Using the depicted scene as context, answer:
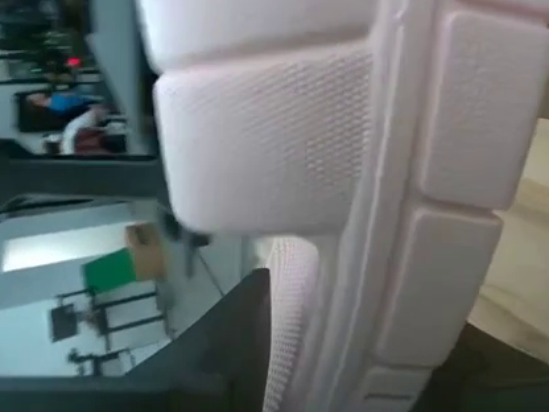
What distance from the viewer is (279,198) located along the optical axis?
62mm

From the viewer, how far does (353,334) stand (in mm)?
66

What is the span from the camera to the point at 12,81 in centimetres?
462.2

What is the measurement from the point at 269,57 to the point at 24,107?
554.4 centimetres

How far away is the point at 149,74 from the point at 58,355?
18.442 feet

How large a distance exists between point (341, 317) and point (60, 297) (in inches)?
248.11

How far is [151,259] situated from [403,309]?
5.96 meters

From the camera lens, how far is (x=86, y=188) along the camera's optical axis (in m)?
0.44

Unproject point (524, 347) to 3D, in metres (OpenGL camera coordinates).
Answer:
(0.171, -0.097, -0.288)

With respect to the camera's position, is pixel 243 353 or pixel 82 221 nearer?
pixel 243 353

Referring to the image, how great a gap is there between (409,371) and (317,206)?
32mm

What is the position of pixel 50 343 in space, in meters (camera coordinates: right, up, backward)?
(-2.766, -1.708, -5.315)

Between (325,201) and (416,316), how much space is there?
0.076ft

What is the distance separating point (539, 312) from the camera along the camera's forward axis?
275 mm

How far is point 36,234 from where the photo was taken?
5.88 metres

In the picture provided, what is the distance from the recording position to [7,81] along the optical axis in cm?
460.6

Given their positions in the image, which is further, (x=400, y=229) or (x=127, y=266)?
(x=127, y=266)

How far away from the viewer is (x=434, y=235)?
61 mm

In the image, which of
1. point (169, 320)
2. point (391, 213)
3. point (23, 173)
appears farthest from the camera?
point (169, 320)

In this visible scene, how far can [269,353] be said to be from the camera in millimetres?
81

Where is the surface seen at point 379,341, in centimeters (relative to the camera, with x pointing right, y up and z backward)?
(1.7, -2.1, -6.7)

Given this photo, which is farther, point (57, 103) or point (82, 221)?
point (82, 221)

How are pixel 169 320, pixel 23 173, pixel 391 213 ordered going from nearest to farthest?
pixel 391 213, pixel 23 173, pixel 169 320
